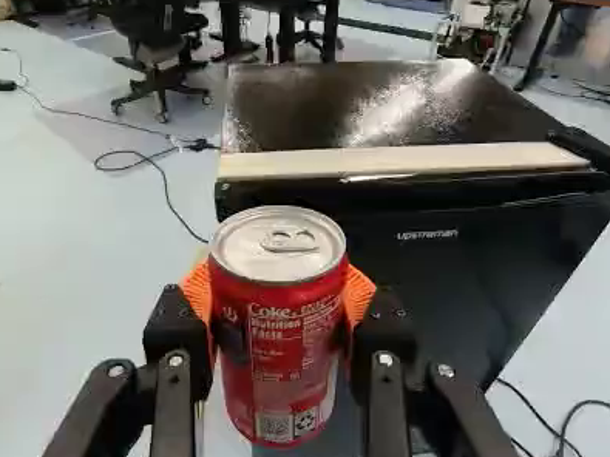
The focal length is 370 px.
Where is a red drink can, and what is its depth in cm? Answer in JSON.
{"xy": [280, 264], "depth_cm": 14.1}
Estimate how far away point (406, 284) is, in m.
0.478
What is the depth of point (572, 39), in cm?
282.5
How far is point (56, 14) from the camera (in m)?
4.810
